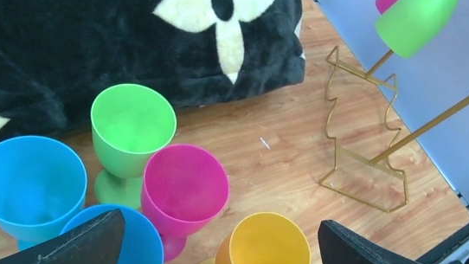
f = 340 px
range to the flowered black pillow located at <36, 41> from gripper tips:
11.2 in
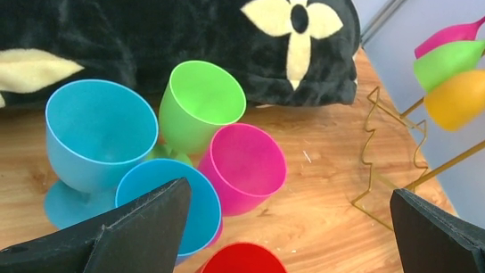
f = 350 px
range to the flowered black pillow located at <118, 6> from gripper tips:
11.9 in
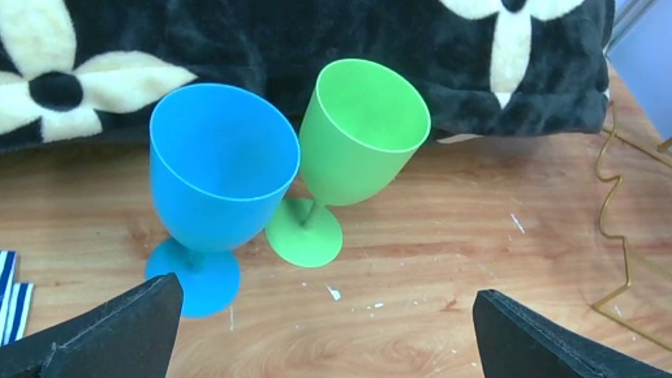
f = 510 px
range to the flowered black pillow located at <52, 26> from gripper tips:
10.6 in
